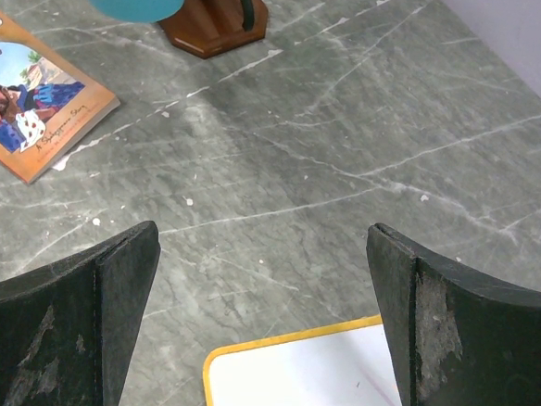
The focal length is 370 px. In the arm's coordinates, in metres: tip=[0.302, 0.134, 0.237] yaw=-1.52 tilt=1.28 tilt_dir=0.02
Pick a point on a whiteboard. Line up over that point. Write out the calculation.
Whiteboard: pixel (297, 374)
Going straight down, the gripper lands at: (245, 290)
Error right in the picture ≈ 0.038 m
Error up in the picture ≈ -0.067 m
Picture right, in the arm's axes = (cos(yaw), sin(yaw)) = (cos(-1.52), sin(-1.52)) = (0.051, -0.999)
Picture up, in the arm's axes = (-sin(yaw), cos(yaw)) = (0.999, 0.051)
Move = error right × picture right + error up × picture up = 0.038 × (0.051, -0.999) + (-0.067) × (0.999, 0.051) = (-0.065, -0.041) m
Target = tip + move = (0.302, 0.134) + (-0.065, -0.041) = (0.237, 0.093) m
Length of the move = √((-0.065)² + (-0.041)²) = 0.077 m
Lined up already (within 0.02 m)? 0.077 ≥ 0.02, so no
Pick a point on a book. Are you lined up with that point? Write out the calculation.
Book: pixel (33, 91)
Going straight down, the gripper lands at: (245, 290)
Error right in the picture ≈ -0.247 m
Error up in the picture ≈ 0.208 m
Picture right, in the arm's axes = (cos(yaw), sin(yaw)) = (cos(-1.52), sin(-1.52)) = (0.051, -0.999)
Picture up, in the arm's axes = (-sin(yaw), cos(yaw)) = (0.999, 0.051)
Move = error right × picture right + error up × picture up = -0.247 × (0.051, -0.999) + 0.208 × (0.999, 0.051) = (0.195, 0.257) m
Target = tip + move = (0.302, 0.134) + (0.195, 0.257) = (0.497, 0.391) m
Length of the move = √(0.195² + 0.257²) = 0.323 m
Lined up (within 0.02 m)? 0.323 ≥ 0.02, so no
